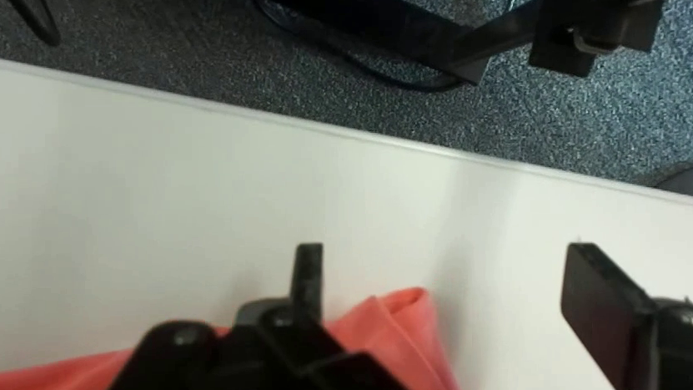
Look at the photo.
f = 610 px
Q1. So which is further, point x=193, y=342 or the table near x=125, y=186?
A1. the table near x=125, y=186

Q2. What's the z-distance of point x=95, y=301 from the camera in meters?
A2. approx. 0.208 m

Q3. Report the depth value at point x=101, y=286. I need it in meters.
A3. approx. 0.208 m

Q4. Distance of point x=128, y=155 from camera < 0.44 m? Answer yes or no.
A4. yes

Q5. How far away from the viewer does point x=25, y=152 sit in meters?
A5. approx. 0.201 m

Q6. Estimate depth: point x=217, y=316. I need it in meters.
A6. approx. 0.213 m

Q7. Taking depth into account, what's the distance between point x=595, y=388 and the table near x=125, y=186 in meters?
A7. approx. 0.185 m

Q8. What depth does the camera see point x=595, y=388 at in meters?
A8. approx. 0.230 m

